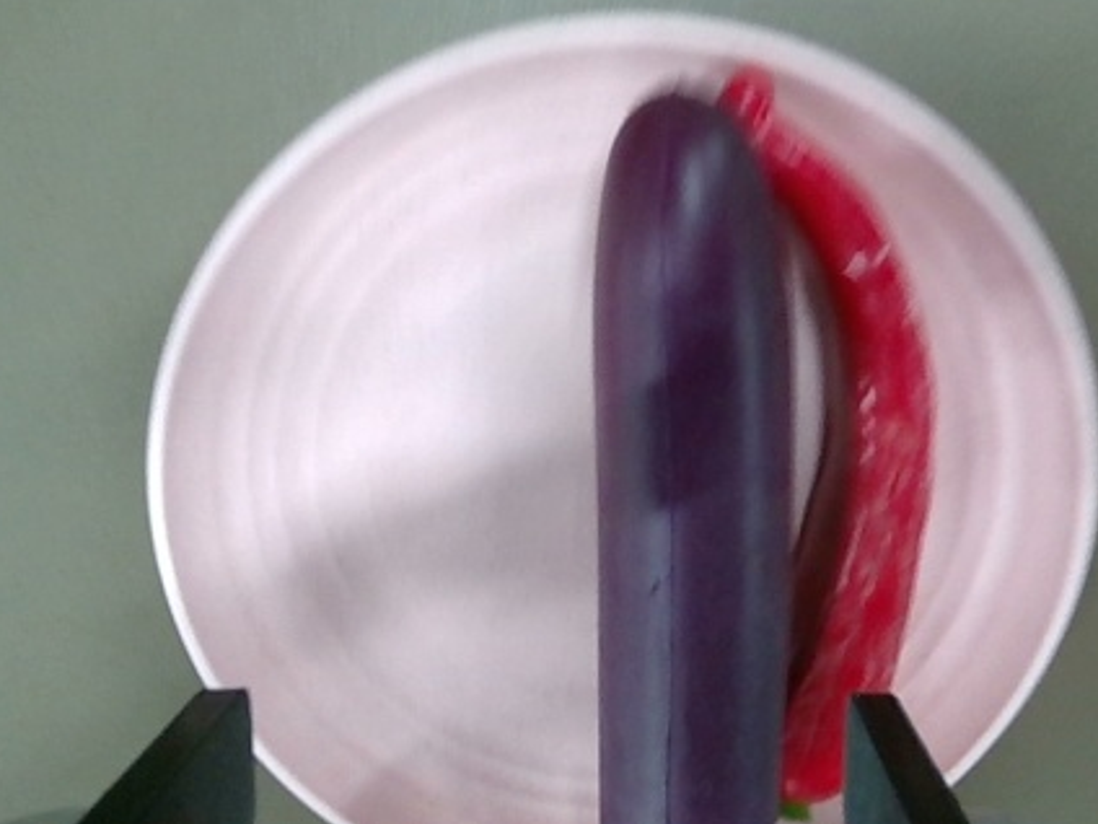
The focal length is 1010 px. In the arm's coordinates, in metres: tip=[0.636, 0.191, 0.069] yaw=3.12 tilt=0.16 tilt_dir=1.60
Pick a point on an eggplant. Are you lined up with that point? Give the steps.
Eggplant: at (692, 532)
Going straight down, the gripper lands at: (569, 531)
Offset right in the picture ≈ 0.024 m
Offset up in the picture ≈ 0.023 m
Picture right, in the arm's axes = (cos(yaw), sin(yaw)) = (cos(3.12), sin(3.12)) = (-1.000, 0.022)
Picture up, in the arm's axes = (-sin(yaw), cos(yaw)) = (-0.022, -1.000)
Move = offset right · picture right + offset up · picture up = 0.024 · (-1.000, 0.022) + 0.023 · (-0.022, -1.000) = (-0.025, -0.022) m
Goal = tip + move = (0.636, 0.191) + (-0.025, -0.022) = (0.611, 0.169) m
Length of the move = √((-0.025)² + (-0.022)²) = 0.033 m
Lined up (within 0.02 m)? 0.033 ≥ 0.02, so no
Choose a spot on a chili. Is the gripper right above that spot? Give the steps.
Chili: at (881, 405)
Going straight down, the gripper lands at: (569, 531)
Offset right in the picture ≈ 0.066 m
Offset up in the picture ≈ 0.033 m
Picture right, in the arm's axes = (cos(yaw), sin(yaw)) = (cos(3.12), sin(3.12)) = (-1.000, 0.022)
Picture up, in the arm's axes = (-sin(yaw), cos(yaw)) = (-0.022, -1.000)
Move = offset right · picture right + offset up · picture up = 0.066 · (-1.000, 0.022) + 0.033 · (-0.022, -1.000) = (-0.067, -0.032) m
Goal = tip + move = (0.636, 0.191) + (-0.067, -0.032) = (0.569, 0.159) m
Length of the move = √((-0.067)² + (-0.032)²) = 0.074 m
Lined up (within 0.02 m)? 0.074 ≥ 0.02, so no
